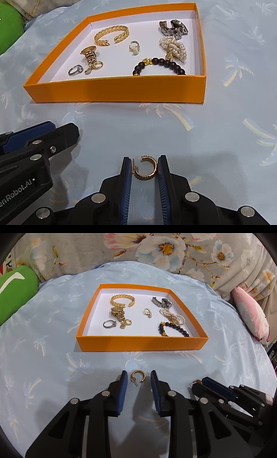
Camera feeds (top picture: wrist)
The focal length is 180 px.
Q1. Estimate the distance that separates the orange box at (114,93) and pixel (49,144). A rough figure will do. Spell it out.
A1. Eight centimetres

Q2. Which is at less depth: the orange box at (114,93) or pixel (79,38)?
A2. The orange box at (114,93)

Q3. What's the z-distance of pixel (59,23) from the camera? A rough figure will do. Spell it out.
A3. Thirty-nine centimetres

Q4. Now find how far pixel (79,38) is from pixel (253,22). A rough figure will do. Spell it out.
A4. Thirty-one centimetres

